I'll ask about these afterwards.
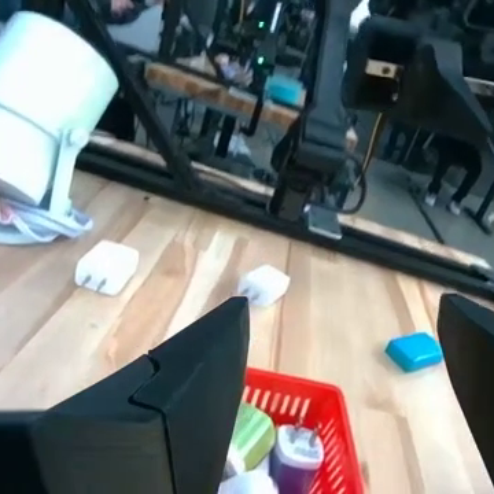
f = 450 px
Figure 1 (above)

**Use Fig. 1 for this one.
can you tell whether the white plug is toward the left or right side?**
left

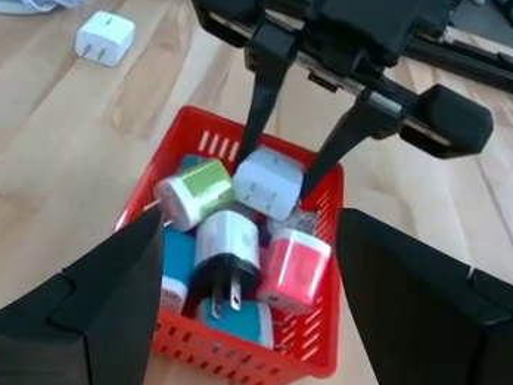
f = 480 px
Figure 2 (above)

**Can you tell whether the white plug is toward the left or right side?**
left

